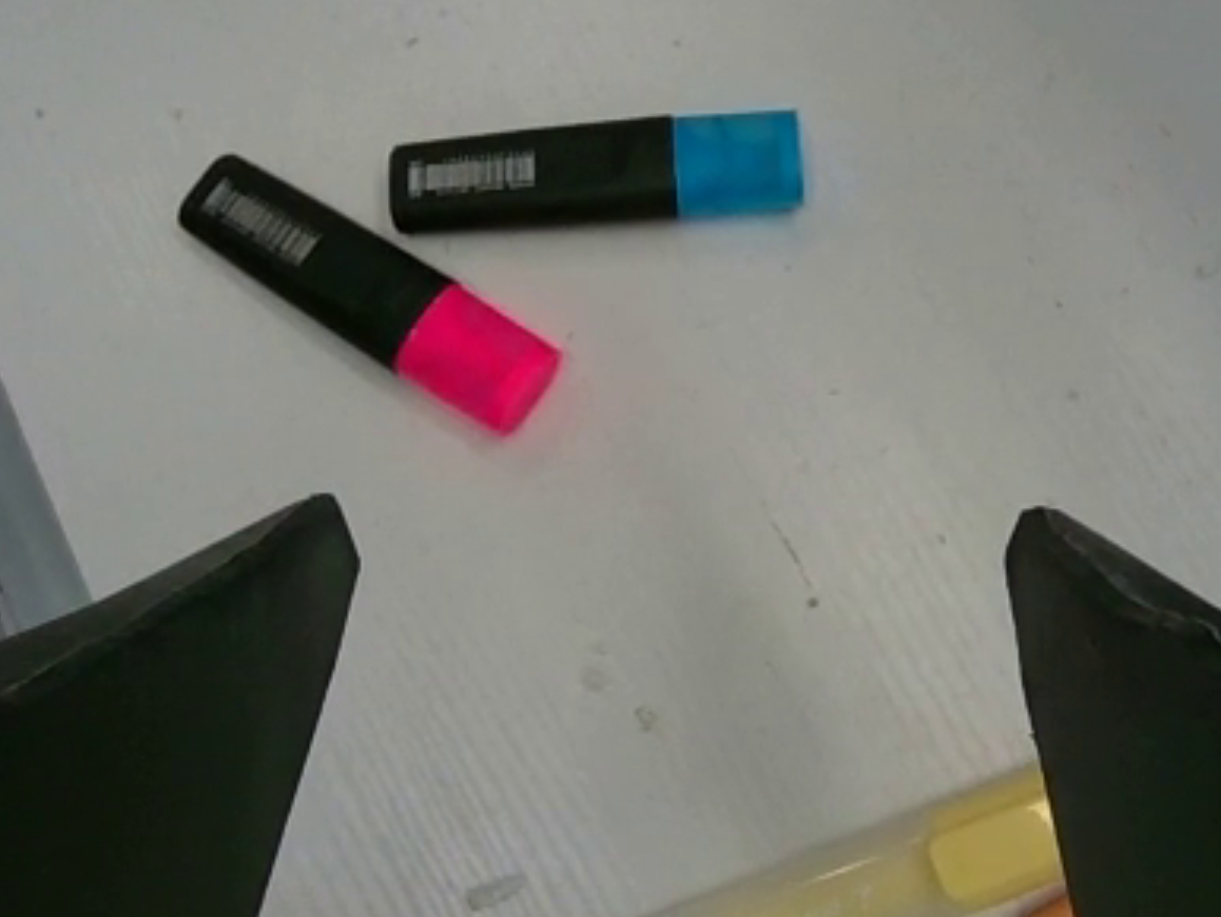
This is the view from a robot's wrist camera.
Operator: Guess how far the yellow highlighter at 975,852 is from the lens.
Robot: 26.9 cm
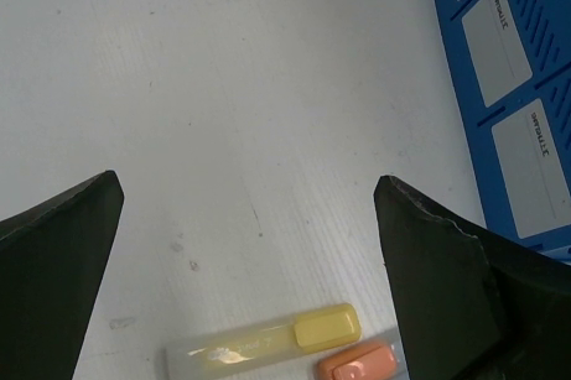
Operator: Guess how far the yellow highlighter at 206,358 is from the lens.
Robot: 27.8 cm
